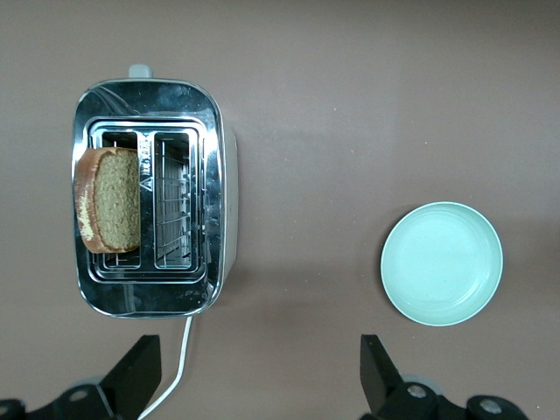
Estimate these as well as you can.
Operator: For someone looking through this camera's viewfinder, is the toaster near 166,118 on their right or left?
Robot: Left
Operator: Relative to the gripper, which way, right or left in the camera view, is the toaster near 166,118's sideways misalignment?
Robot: Left
